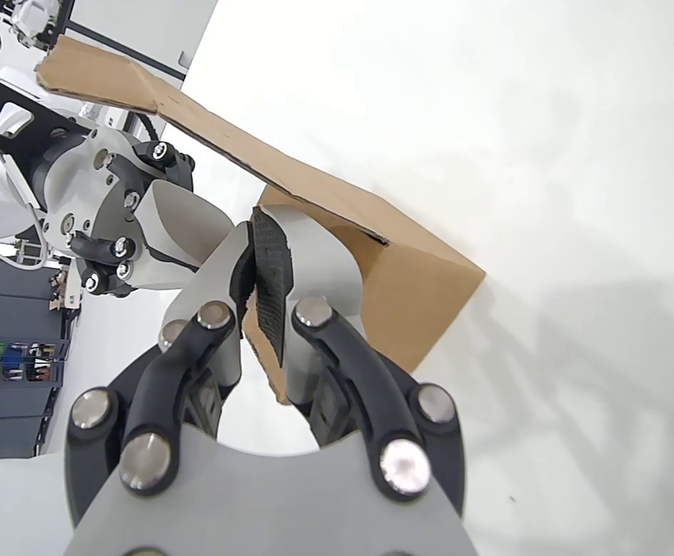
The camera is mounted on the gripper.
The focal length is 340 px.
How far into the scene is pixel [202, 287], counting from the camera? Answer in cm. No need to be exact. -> 9 centimetres.
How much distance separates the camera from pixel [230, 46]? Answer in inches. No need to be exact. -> 17 inches.
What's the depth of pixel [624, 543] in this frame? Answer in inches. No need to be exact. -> 5 inches.
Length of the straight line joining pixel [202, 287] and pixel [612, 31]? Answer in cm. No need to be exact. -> 20 centimetres.
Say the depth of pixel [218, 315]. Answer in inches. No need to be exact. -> 3 inches.
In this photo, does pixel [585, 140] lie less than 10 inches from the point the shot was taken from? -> Yes.
